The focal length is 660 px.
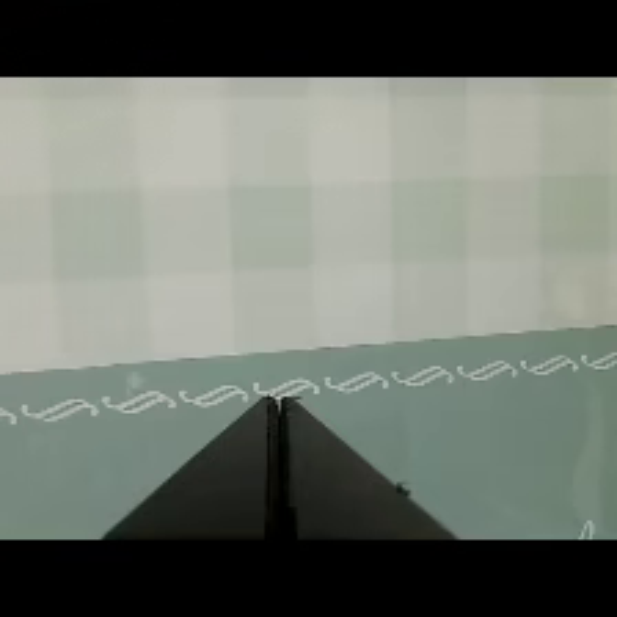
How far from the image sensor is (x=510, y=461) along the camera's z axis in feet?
1.143

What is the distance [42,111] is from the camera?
0.933 ft

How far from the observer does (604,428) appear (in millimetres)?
358

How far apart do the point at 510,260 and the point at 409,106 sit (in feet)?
0.305

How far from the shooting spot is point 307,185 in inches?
12.24

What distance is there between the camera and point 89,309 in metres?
0.297

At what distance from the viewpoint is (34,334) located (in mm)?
294

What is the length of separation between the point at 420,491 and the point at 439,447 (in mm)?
25

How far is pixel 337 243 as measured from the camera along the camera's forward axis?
317mm

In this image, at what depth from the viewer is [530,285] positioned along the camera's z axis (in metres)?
0.339

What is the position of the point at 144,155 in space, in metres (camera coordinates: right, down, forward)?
(-0.064, -0.073, 0.295)

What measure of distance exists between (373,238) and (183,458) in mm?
139

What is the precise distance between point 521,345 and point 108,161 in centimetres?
22.3

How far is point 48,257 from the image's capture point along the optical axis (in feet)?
0.956

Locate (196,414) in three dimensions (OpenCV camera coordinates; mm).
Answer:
(-43, 45, 312)

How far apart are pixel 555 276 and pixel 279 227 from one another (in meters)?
0.147

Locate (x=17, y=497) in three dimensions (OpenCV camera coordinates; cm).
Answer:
(-12.2, 8.1, 29.9)

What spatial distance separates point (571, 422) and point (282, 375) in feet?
0.527
